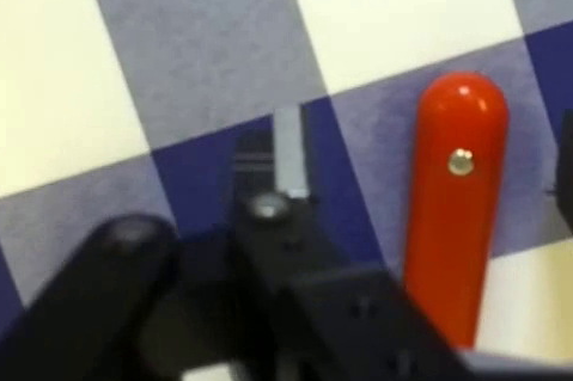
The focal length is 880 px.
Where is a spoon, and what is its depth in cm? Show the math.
Pixel: (453, 215)
Edge pixels: (410, 206), (497, 213)
Apparent span = √((497 − 410)² + (213 − 206)²) = 87 px
True span ≈ 1.7 cm
Distance = focal length × true span / apparent span = 880 × 1.7 / 87 = 17.2 cm
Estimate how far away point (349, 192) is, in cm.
18.3
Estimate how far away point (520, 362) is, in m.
0.100
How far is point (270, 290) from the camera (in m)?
0.108
